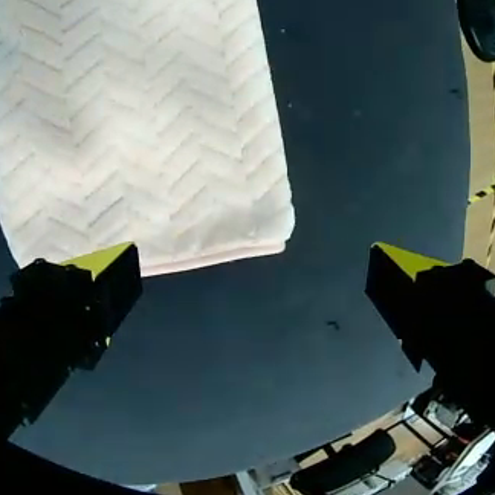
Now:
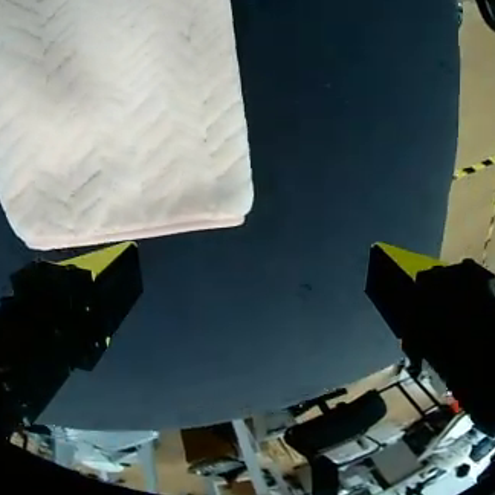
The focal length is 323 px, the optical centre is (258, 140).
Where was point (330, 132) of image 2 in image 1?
[356, 156]
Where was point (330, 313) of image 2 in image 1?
[357, 347]
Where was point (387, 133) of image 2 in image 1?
[407, 156]
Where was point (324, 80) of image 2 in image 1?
[348, 104]
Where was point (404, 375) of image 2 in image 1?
[409, 412]
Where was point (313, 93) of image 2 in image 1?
[339, 117]
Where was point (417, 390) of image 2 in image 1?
[424, 425]
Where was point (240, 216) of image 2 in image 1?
[281, 241]
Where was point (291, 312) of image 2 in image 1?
[318, 349]
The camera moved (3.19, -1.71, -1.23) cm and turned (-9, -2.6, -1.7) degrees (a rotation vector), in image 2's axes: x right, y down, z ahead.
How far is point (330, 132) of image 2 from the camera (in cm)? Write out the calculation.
Match in image 1: (356, 156)
Lens distortion: small
Without the rotation = (356, 156) rotated by (9, 2.6, 1.7) degrees = (373, 108)
Shift in x = 373 - 330 = 43 px
Pixels from centre = 373 - 258 = 115 px
Depth = (focal length * move right - pixels from centre * move ahead) / shift = (323 * 3.19 - 115 * (-1.23)) / 43 = (1030.37 - (-141.45)) / 43 = 1171.82 / 43 = 27.3 cm
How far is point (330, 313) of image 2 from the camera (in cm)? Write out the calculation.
Match in image 1: (357, 347)
Lens distortion: too large to triangulate
Depth by eye: about 31.7 cm
